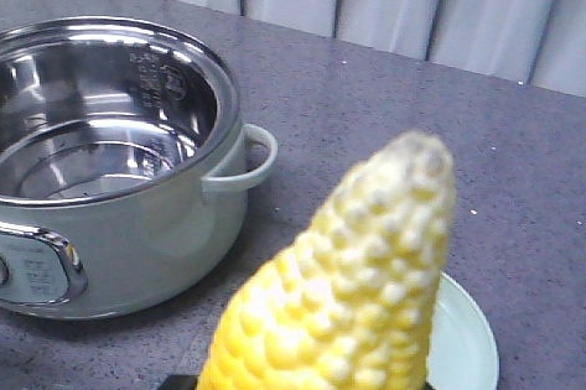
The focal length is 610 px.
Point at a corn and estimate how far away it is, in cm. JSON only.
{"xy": [311, 385], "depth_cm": 9.3}
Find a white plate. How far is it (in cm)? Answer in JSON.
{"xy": [462, 360], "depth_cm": 44.3}
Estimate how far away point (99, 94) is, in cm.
53.7
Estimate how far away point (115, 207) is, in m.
0.381
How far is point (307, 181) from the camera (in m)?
0.594
